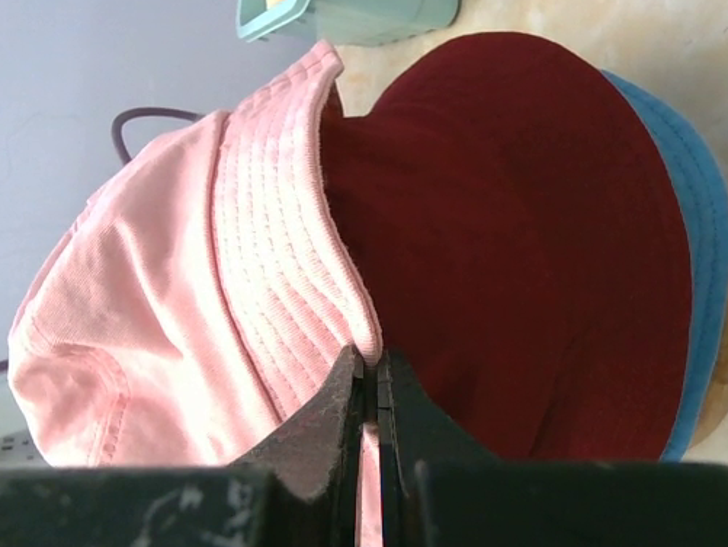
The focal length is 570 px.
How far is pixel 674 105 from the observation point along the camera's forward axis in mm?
289

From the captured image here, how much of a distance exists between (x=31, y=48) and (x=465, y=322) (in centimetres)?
75.3

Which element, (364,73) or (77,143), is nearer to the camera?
(364,73)

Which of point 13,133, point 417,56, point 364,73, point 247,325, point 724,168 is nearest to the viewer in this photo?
point 247,325

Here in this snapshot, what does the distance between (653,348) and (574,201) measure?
5.7 cm

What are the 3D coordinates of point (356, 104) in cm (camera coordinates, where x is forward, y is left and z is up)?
(65.5, 0.8, 19.4)

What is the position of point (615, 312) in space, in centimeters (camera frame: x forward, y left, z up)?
(18.9, -8.6, -1.3)

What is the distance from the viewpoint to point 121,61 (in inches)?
29.63

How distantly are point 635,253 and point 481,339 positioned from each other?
6.4cm

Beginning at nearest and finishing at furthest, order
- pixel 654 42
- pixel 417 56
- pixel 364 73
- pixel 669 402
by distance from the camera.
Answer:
pixel 669 402
pixel 654 42
pixel 417 56
pixel 364 73

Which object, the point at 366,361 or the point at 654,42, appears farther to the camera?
the point at 654,42

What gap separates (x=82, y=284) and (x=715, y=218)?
0.700ft

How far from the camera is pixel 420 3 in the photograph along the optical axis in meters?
0.452

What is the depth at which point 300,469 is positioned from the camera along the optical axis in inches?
2.84

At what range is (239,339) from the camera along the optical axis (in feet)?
0.534

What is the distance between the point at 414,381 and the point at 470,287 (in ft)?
0.232

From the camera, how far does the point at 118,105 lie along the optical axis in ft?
2.515

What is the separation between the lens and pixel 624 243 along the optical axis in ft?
0.624

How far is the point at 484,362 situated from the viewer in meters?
0.175

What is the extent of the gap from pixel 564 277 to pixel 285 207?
0.328 ft

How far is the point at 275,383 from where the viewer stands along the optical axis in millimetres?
159

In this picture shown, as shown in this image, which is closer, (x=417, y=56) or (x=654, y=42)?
(x=654, y=42)

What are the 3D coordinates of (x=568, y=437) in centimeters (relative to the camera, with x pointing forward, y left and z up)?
(18.7, -6.9, -5.5)
